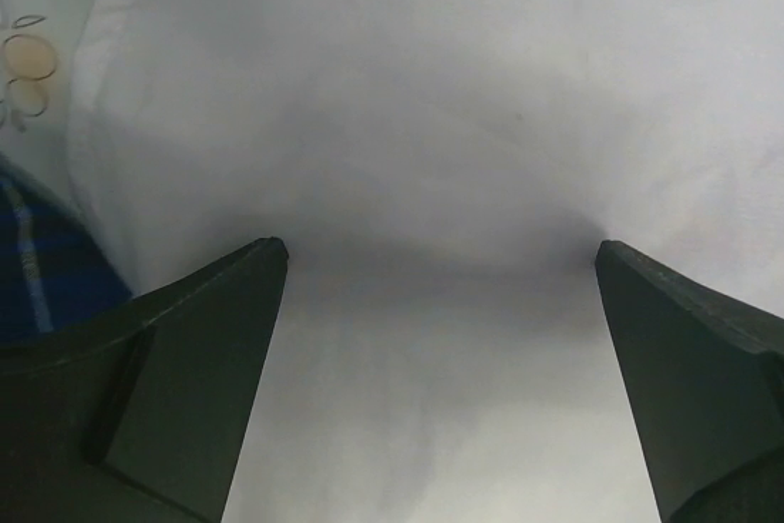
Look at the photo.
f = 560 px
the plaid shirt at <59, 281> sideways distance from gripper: Left 3.7 in.
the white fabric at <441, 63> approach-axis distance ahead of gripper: 1.2 in.
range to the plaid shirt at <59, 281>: 5.3 in.
